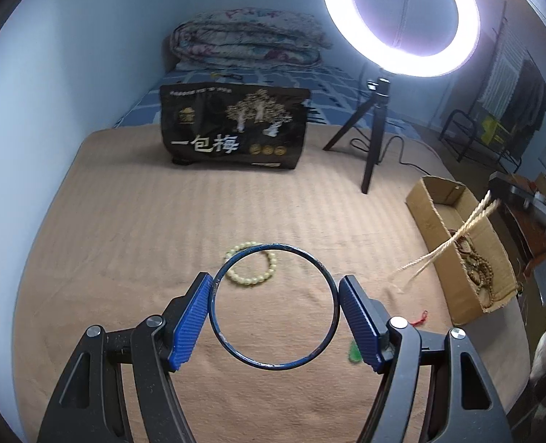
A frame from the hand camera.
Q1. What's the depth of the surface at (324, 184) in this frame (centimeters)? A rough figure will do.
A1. 37 centimeters

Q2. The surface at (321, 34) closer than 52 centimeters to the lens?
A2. no

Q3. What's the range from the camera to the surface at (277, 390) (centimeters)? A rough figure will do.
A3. 18 centimeters

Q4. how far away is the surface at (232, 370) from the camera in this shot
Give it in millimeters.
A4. 185 millimeters

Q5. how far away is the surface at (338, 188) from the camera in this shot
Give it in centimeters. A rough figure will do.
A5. 37 centimeters

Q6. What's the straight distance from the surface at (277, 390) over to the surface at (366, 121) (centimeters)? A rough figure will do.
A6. 72 centimeters

